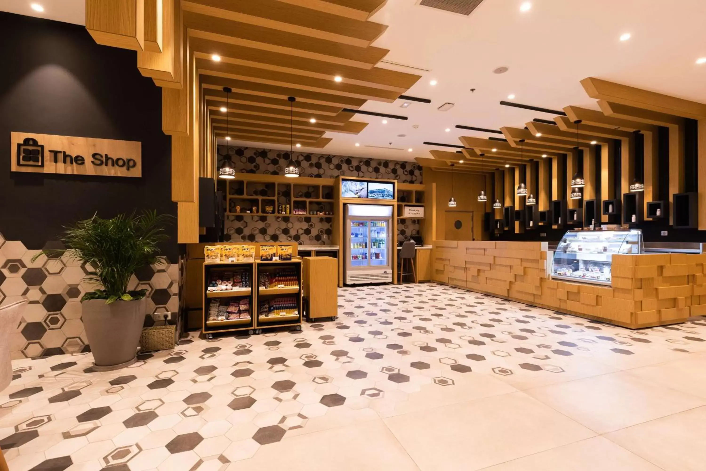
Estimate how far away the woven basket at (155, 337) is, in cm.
353.5
